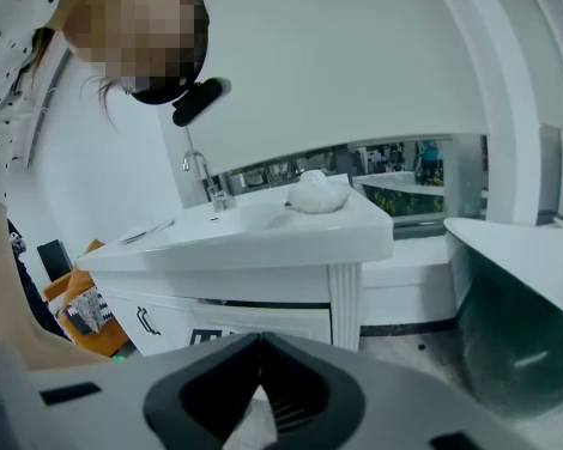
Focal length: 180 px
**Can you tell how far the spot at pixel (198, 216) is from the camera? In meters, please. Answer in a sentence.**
Measured from the camera, the spot at pixel (198, 216) is 0.794 m away.

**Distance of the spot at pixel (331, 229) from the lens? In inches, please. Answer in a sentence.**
Along the camera's viewing axis, the spot at pixel (331, 229) is 8.2 in out.

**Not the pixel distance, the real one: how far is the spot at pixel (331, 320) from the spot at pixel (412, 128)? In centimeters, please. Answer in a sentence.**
The spot at pixel (331, 320) and the spot at pixel (412, 128) are 86.7 cm apart.

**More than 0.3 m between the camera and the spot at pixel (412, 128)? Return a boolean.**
True

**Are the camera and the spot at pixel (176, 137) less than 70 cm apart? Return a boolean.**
False

